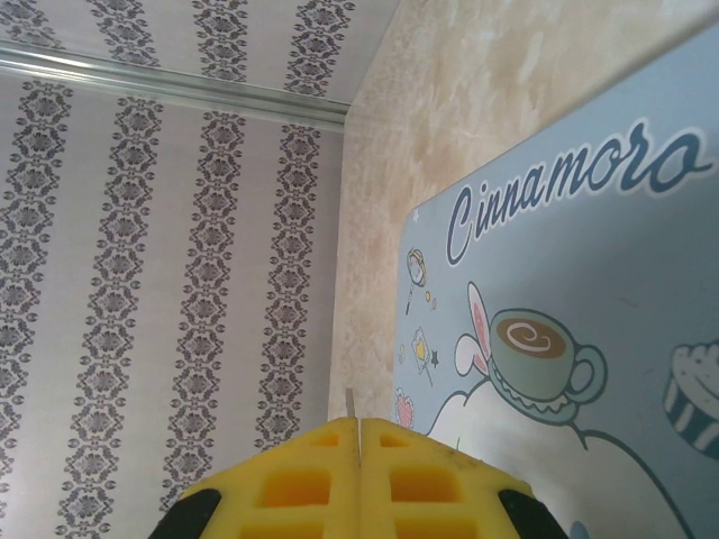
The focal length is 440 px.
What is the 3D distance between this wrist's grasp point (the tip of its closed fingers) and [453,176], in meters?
0.256

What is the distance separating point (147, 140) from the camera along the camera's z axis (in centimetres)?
72.5

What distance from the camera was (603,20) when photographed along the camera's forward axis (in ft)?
0.609

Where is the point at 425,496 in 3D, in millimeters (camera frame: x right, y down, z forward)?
(11, 37, 73)

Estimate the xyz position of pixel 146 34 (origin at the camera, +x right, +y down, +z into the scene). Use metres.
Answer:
(-0.307, -0.346, 0.629)

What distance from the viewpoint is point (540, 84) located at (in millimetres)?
225

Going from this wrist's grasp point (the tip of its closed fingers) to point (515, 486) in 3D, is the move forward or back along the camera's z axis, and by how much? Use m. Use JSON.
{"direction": "back", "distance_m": 0.029}

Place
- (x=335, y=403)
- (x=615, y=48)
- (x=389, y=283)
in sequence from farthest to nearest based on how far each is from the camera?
(x=335, y=403)
(x=389, y=283)
(x=615, y=48)

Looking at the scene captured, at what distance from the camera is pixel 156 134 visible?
72.9cm

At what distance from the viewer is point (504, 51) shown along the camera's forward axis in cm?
26.2

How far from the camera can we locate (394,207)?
0.443 m

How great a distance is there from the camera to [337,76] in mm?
714

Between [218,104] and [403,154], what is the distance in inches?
18.27

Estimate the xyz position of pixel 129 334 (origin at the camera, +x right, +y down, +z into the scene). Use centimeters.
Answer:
(-35.6, 9.3, 68.0)

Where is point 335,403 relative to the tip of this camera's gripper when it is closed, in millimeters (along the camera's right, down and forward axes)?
(-36, 151, 544)

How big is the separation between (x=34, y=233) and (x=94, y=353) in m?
0.205

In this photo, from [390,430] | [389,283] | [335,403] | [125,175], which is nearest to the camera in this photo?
[390,430]

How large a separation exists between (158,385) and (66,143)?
41.0cm

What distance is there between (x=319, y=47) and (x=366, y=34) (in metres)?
0.078

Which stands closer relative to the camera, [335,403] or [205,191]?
[335,403]

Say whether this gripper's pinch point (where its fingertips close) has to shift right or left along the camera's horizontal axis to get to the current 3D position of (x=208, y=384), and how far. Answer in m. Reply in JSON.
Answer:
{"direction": "left", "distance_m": 0.241}

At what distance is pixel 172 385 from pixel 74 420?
0.464ft

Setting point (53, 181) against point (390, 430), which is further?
point (53, 181)

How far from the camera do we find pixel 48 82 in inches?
27.38

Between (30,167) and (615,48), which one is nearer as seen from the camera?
(615,48)

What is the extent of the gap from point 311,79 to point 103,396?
23.37 inches

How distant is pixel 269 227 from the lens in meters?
0.759
